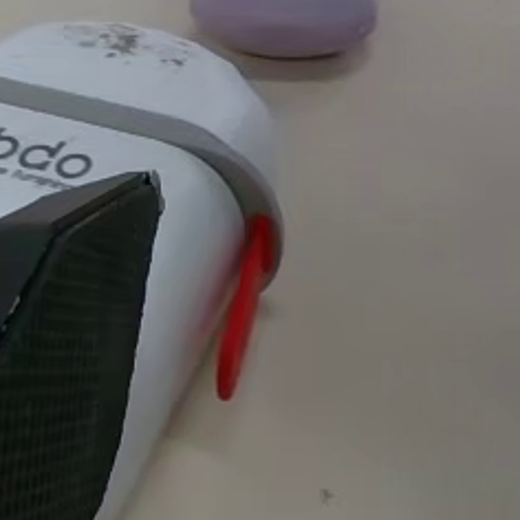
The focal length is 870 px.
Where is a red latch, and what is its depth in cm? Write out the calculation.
Pixel: (243, 311)
Edge pixels: (220, 399), (265, 217)
Apparent size = √((265 - 220)² + (399 - 217)²) = 187 px
Actual size ≈ 3.2 cm
Distance = focal length × actual size / apparent size = 870 × 3.2 / 187 = 14.9 cm
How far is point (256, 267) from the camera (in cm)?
15.2
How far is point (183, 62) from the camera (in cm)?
16.3
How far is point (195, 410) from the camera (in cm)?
14.1
